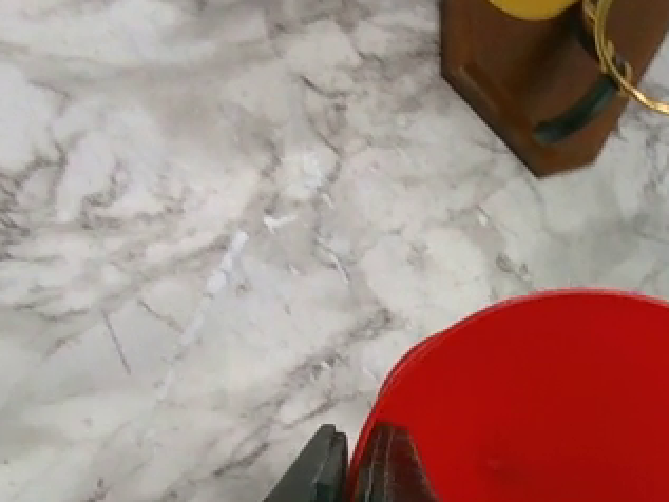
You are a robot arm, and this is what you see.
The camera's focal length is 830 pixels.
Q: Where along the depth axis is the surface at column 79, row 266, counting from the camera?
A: about 14.7 inches
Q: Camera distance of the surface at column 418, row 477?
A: about 4.4 inches
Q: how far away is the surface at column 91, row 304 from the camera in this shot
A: about 14.7 inches
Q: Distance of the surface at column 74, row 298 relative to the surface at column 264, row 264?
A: about 3.6 inches
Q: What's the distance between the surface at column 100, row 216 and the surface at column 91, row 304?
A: about 1.6 inches
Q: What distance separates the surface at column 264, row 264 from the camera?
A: about 16.3 inches
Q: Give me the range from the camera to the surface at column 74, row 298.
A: about 14.6 inches
